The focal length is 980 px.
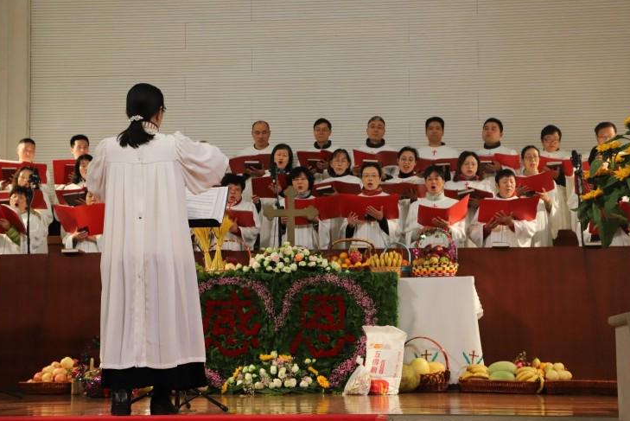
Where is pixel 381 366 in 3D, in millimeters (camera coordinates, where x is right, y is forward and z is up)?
(440, 6451, -1027)

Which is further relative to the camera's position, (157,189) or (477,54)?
(477,54)

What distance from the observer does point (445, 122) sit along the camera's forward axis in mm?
12286

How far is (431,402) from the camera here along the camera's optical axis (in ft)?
18.5

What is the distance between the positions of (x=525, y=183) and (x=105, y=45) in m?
6.21

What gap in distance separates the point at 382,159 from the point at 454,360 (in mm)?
3767

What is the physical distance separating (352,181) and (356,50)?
345 cm

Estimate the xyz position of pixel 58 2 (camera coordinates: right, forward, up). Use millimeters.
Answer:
(-3349, 12761, 2718)

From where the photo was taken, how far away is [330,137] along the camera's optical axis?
12.4 metres

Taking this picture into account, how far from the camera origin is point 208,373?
6599 millimetres

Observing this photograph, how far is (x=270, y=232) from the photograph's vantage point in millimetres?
9767

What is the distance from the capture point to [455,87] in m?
12.3

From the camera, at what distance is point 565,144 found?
12.0 m

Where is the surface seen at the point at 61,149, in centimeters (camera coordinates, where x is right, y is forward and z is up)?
(-325, 1256, 78)

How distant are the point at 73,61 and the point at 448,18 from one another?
487cm

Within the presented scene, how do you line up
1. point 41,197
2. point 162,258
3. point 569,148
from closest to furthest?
point 162,258, point 41,197, point 569,148

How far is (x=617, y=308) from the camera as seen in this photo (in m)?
7.61

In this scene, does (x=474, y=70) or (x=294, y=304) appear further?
(x=474, y=70)

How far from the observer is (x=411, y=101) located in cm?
1237

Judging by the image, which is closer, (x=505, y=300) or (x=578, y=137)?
(x=505, y=300)

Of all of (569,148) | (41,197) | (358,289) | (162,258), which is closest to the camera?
(162,258)

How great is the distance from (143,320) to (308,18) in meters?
8.34

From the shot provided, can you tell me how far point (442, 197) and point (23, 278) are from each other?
390 cm
